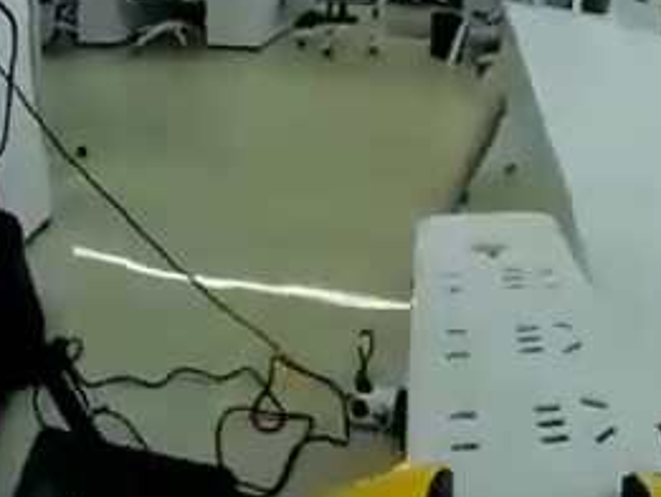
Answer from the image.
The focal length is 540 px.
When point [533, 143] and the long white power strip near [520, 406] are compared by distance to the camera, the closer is the long white power strip near [520, 406].
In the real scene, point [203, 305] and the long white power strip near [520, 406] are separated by 1.3 meters, point to point.
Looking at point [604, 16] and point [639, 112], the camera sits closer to point [639, 112].
